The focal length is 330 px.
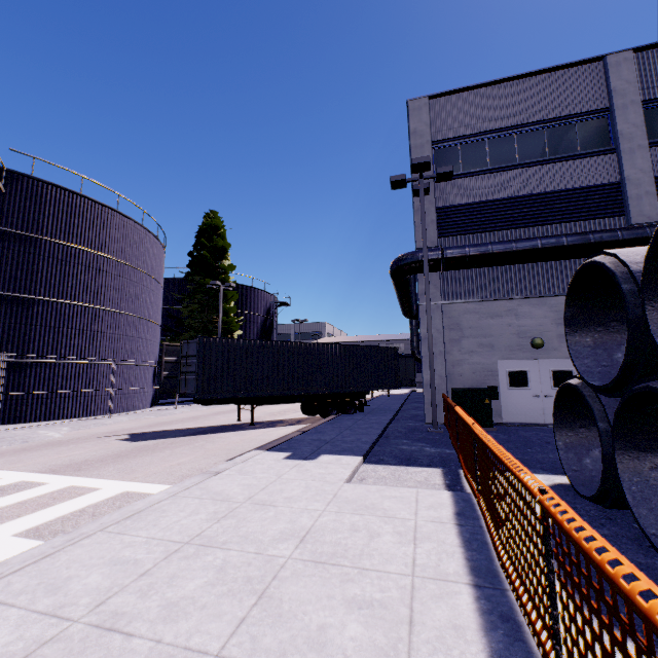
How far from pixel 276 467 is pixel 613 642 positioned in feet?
20.2

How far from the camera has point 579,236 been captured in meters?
12.0

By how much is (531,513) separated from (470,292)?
12.9 m

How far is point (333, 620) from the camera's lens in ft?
8.30

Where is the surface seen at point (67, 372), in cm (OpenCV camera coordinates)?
(-1357, 227, 1706)

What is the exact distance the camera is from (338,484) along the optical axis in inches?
225

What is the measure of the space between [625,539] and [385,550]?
304cm

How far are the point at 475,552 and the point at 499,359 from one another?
11.4 m

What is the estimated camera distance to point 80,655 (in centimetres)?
224

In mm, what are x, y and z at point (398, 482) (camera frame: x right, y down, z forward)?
(1313, 2909, 6227)

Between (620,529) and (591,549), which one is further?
(620,529)

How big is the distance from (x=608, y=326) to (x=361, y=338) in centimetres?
6140

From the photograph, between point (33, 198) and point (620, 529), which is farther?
point (33, 198)

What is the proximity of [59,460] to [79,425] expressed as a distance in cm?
719

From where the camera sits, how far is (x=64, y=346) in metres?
17.1

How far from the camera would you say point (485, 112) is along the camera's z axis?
14953 mm

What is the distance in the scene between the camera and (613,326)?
5.45 meters

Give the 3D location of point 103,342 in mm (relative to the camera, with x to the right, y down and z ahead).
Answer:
(-12926, 795, 18844)

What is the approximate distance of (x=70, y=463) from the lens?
334 inches

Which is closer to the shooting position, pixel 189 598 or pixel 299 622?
pixel 299 622

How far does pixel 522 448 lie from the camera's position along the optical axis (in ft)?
29.3

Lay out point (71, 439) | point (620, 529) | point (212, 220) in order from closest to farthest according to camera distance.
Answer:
point (620, 529), point (71, 439), point (212, 220)

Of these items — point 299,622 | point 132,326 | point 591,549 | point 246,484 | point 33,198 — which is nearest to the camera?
point 591,549
